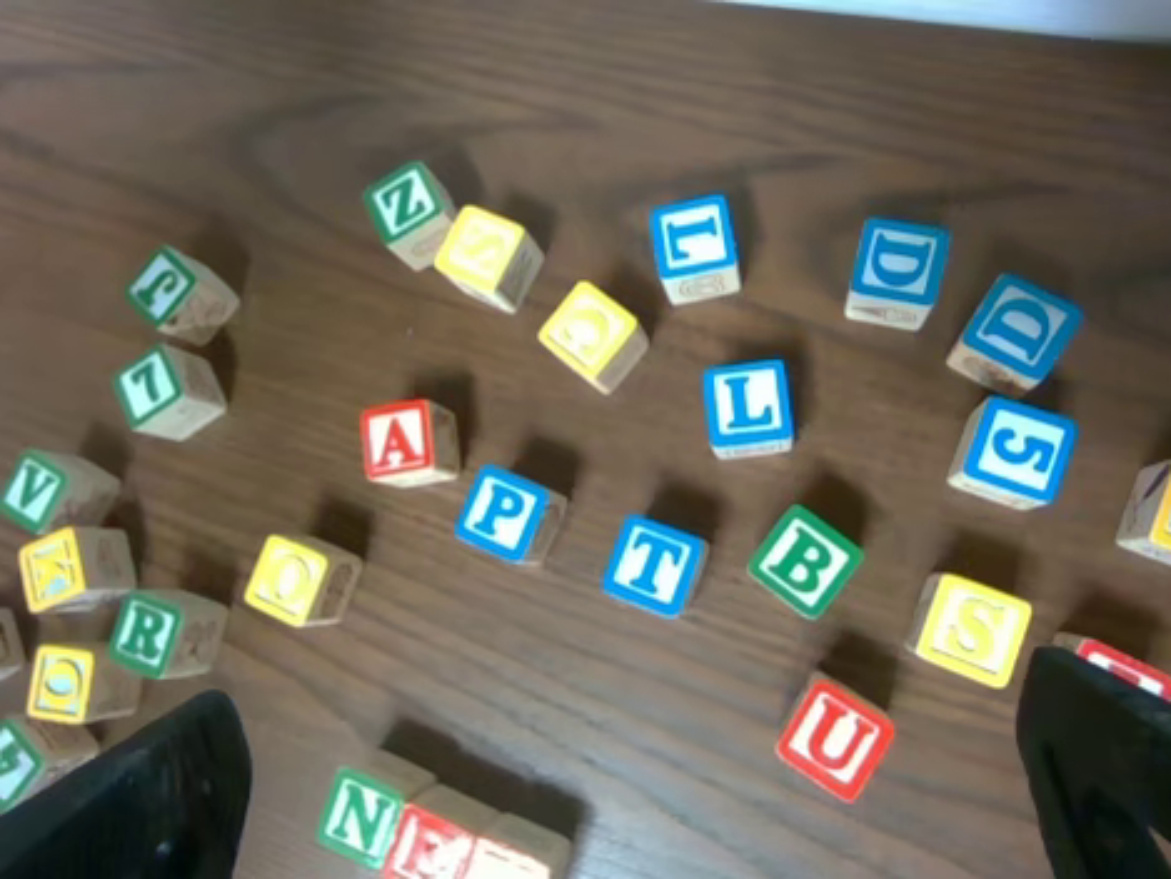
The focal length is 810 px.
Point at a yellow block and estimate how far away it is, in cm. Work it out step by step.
Position in the image: (977, 620)
Edges: (958, 671), (989, 587)
Apparent size = sqrt((989 - 958)^2 + (671 - 587)^2) = 90 px
Actual size ≈ 3.0 cm
Depth = focal length * actual size / apparent size = 810 * 3.0 / 90 = 27.0 cm
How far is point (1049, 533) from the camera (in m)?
0.295
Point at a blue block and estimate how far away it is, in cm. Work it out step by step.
Position in the image: (655, 563)
Edges: (612, 552), (695, 582)
Apparent size = sqrt((695 - 612)^2 + (582 - 552)^2) = 88 px
Actual size ≈ 3.2 cm
Depth = focal length * actual size / apparent size = 810 * 3.2 / 88 = 29.5 cm
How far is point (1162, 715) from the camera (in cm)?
7.4
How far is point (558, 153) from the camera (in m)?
0.364
